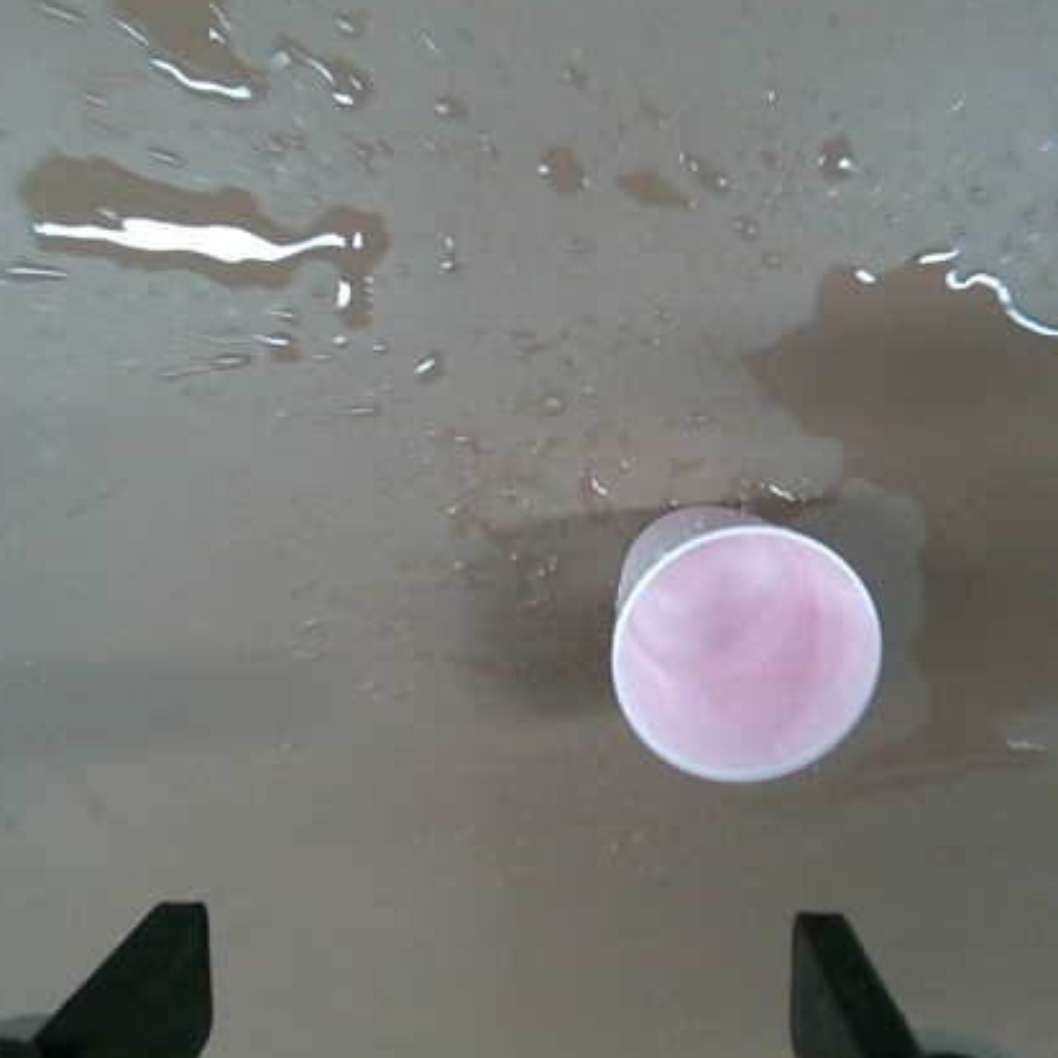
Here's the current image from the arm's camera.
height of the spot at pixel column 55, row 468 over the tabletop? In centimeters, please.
0.0 cm.
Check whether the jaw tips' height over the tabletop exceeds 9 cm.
Yes.
